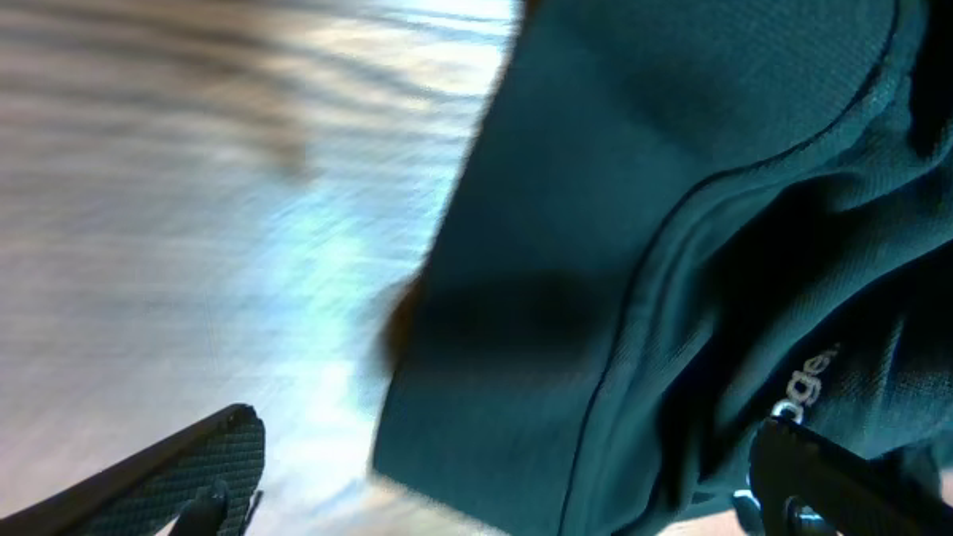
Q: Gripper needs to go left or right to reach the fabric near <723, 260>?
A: Right.
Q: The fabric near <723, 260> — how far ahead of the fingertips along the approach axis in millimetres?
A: Approx. 51mm.
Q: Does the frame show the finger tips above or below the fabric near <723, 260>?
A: Below.
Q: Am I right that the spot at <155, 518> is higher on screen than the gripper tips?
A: No.
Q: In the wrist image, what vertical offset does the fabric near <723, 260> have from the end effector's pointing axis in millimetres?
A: Up: 10mm.
